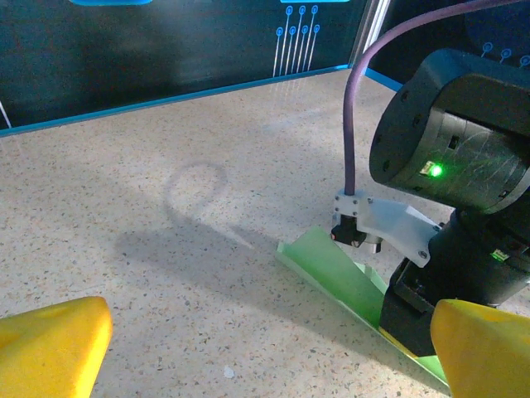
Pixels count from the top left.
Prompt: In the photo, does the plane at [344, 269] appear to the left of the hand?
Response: no

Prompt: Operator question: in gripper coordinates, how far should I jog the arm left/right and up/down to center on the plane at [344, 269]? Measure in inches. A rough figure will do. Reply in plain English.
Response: It's 3 inches to the right and 5 inches down in the gripper's frame.

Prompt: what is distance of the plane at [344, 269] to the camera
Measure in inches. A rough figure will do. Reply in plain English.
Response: The plane at [344, 269] sits about 12 inches away.

